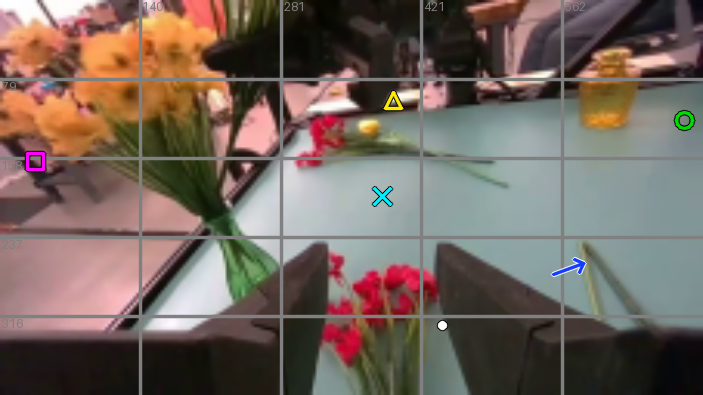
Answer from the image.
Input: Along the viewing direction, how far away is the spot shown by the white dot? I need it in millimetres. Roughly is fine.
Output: About 337 mm from the camera.
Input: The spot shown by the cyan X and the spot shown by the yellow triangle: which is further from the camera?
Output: The spot shown by the yellow triangle, by depth.
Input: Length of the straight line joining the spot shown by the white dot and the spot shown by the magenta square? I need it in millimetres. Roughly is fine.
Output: It comes to 4188 mm.
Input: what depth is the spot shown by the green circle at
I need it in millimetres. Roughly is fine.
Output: 488 mm from the camera.
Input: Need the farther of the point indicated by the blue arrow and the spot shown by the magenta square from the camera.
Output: the spot shown by the magenta square
